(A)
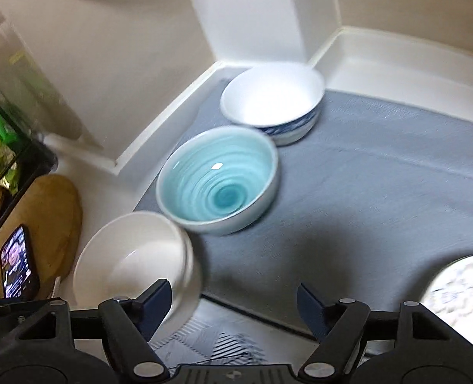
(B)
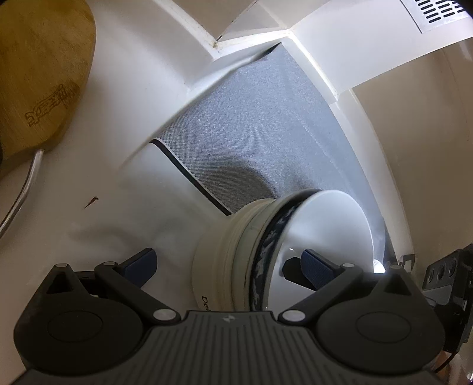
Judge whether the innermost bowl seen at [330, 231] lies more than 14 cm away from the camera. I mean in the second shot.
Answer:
yes
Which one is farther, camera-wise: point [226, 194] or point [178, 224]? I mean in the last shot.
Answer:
point [226, 194]
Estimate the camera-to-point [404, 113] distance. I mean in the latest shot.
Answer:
37.5 cm
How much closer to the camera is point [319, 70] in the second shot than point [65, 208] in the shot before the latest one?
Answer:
6.4 cm
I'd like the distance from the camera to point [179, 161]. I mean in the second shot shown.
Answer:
17.9 cm
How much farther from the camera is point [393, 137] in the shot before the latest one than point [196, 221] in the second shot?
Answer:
11.5 cm
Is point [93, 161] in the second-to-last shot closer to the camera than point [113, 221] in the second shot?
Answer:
no
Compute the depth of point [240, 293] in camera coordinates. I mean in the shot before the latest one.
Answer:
24.8 cm
